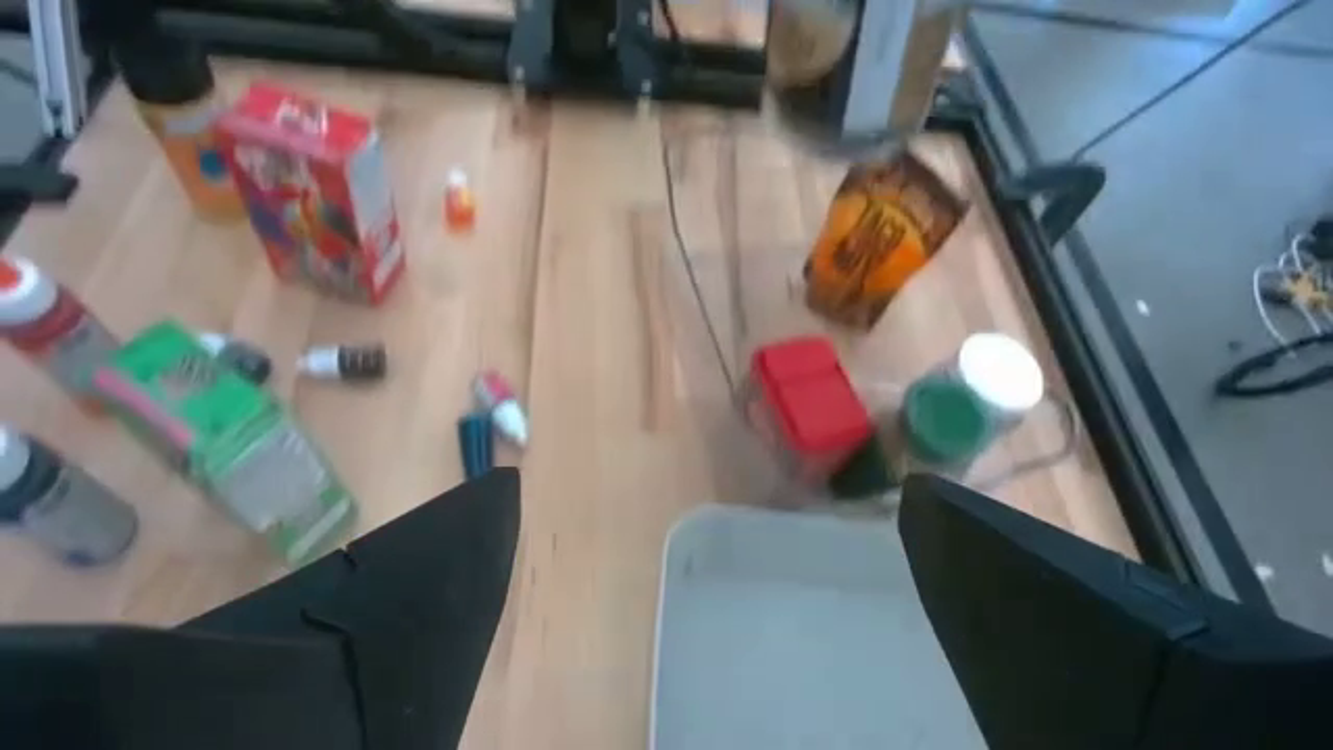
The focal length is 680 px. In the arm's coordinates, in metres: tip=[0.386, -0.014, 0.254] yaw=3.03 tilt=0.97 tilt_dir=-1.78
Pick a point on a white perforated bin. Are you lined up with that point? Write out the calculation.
White perforated bin: pixel (802, 665)
Spot straight below the gripper: (608, 725)
Error right in the image ≈ 0.102 m
Error up in the image ≈ 0.031 m
Image right, in the arm's axes = (cos(yaw), sin(yaw)) = (cos(3.03), sin(3.03)) = (-0.994, 0.111)
Image up, in the arm's axes = (-sin(yaw), cos(yaw)) = (-0.111, -0.994)
Move = error right * image right + error up * image up = 0.102 * (-0.994, 0.111) + 0.031 * (-0.111, -0.994) = (-0.105, -0.019) m
Goal = tip + move = (0.386, -0.014) + (-0.105, -0.019) = (0.281, -0.033) m
Length of the move = sqrt((-0.105)^2 + (-0.019)^2) = 0.107 m
Lined up (within 0.02 m)? 0.107 >= 0.02, so no
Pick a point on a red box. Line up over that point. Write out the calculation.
Red box: pixel (303, 153)
Spot straight below the gripper: (608, 725)
Error right in the image ≈ -0.178 m
Error up in the image ≈ 0.247 m
Image right, in the arm's axes = (cos(yaw), sin(yaw)) = (cos(3.03), sin(3.03)) = (-0.994, 0.111)
Image up, in the arm's axes = (-sin(yaw), cos(yaw)) = (-0.111, -0.994)
Move = error right * image right + error up * image up = -0.178 * (-0.994, 0.111) + 0.247 * (-0.111, -0.994) = (0.150, -0.265) m
Goal = tip + move = (0.386, -0.014) + (0.150, -0.265) = (0.536, -0.279) m
Length of the move = sqrt(0.150^2 + (-0.265)^2) = 0.305 m
Lined up before moving (within 0.02 m)? 0.305 >= 0.02, so no
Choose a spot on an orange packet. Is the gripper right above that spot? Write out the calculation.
Orange packet: pixel (896, 209)
Spot straight below the gripper: (608, 725)
Error right in the image ≈ 0.162 m
Error up in the image ≈ 0.282 m
Image right, in the arm's axes = (cos(yaw), sin(yaw)) = (cos(3.03), sin(3.03)) = (-0.994, 0.111)
Image up, in the arm's axes = (-sin(yaw), cos(yaw)) = (-0.111, -0.994)
Move = error right * image right + error up * image up = 0.162 * (-0.994, 0.111) + 0.282 * (-0.111, -0.994) = (-0.192, -0.262) m
Goal = tip + move = (0.386, -0.014) + (-0.192, -0.262) = (0.194, -0.276) m
Length of the move = sqrt((-0.192)^2 + (-0.262)^2) = 0.325 m
Lined up (within 0.02 m)? 0.325 >= 0.02, so no
